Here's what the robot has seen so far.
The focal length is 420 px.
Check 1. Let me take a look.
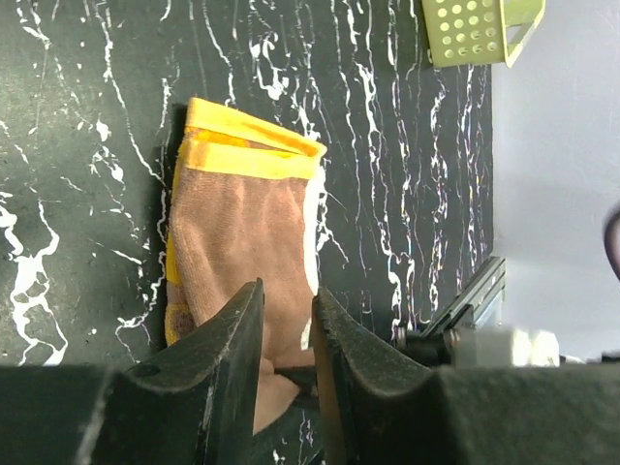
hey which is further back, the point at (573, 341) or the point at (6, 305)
the point at (573, 341)
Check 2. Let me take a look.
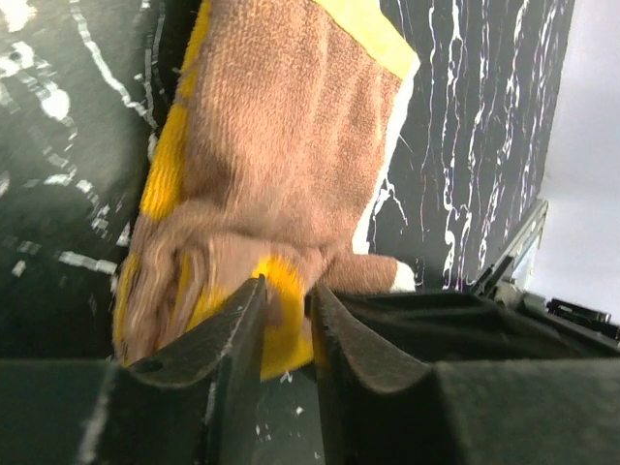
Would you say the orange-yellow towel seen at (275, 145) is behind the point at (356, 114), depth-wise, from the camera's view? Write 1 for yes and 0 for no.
0
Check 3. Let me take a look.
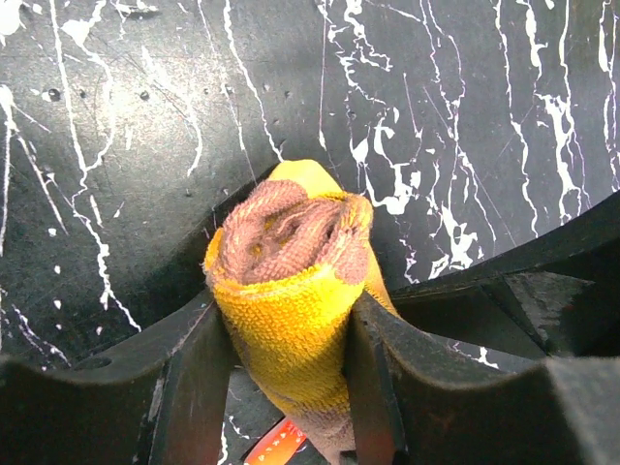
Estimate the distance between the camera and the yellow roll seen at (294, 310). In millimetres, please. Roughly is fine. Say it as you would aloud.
one hundred one millimetres
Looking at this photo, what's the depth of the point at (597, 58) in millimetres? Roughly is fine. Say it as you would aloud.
two hundred fifty-eight millimetres
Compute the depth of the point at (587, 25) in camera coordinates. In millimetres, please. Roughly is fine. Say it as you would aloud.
two hundred forty-eight millimetres
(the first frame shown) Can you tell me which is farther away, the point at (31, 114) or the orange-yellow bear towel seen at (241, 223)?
the orange-yellow bear towel seen at (241, 223)
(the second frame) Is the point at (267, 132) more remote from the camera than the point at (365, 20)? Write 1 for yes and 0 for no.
0
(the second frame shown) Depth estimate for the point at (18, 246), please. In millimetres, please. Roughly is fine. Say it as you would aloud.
one hundred three millimetres
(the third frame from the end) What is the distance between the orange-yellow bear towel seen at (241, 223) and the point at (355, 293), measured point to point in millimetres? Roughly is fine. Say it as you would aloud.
one hundred eighty-four millimetres
